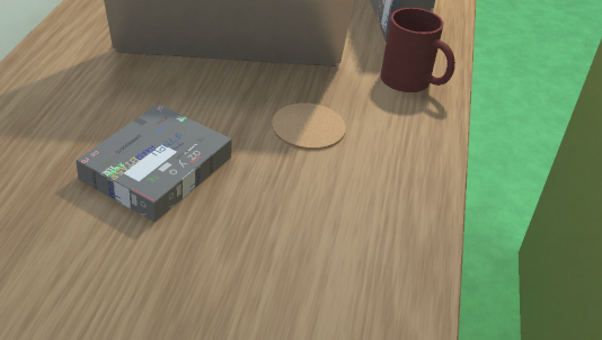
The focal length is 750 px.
How far is the box @ x=155, y=161 from me, looking through this camera, in inches?

31.3 inches

How far does the coaster @ x=308, y=126 lie from the point of view of this shot, in inches?

35.8 inches

From where this photo was taken, how far away is the mug @ x=414, y=51, in inches?

37.4 inches

What's the depth to the surface at x=227, y=7, in inches?

36.5 inches

Under 60 inches from the camera, the surface at x=184, y=184? Reply YES or NO.

YES

Between the coaster @ x=308, y=126 and the surface at x=127, y=179, what's the distance, in inches?

9.6 inches

distance from camera to the surface at x=107, y=154, in inches?

31.4 inches

